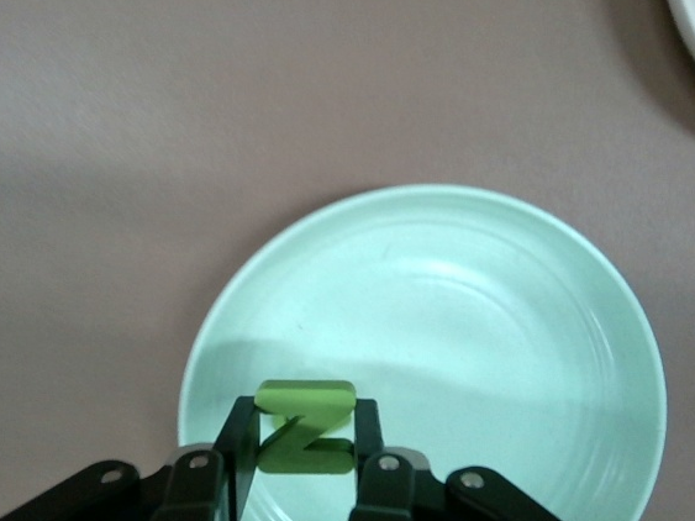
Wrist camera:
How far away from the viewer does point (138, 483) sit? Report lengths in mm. 110 mm
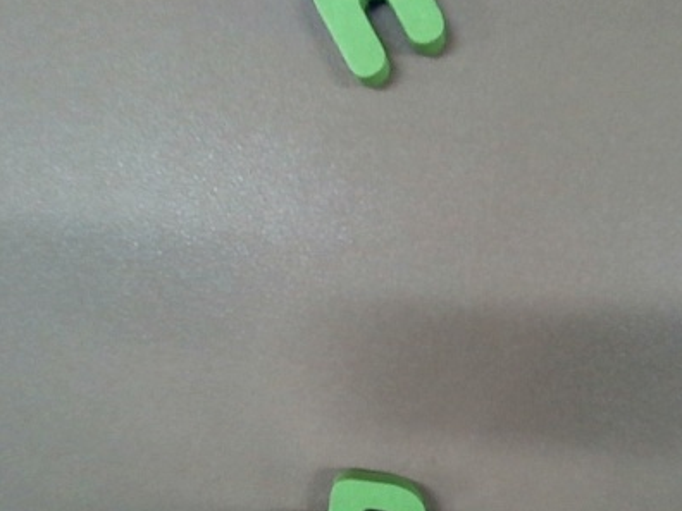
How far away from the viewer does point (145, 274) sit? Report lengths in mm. 165 mm
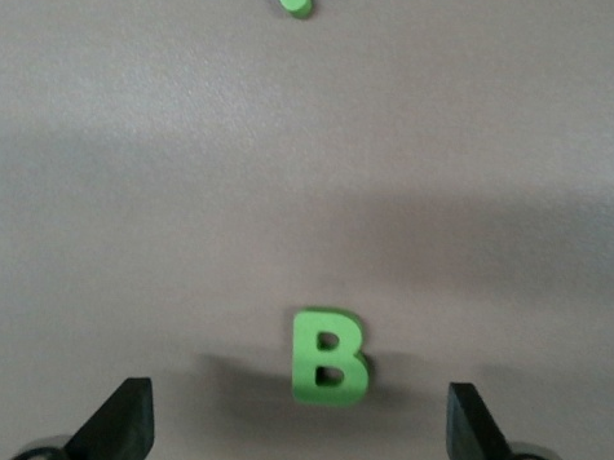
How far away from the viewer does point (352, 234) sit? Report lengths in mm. 166 mm
